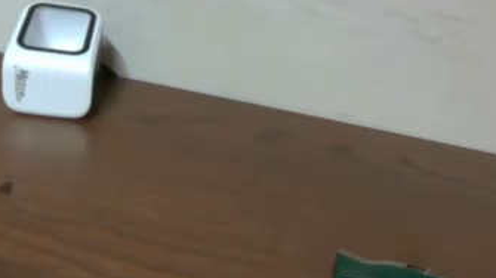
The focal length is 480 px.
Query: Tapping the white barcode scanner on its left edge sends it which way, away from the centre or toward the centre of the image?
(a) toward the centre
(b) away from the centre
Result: a
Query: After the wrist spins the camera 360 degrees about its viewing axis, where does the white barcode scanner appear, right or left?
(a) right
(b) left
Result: b
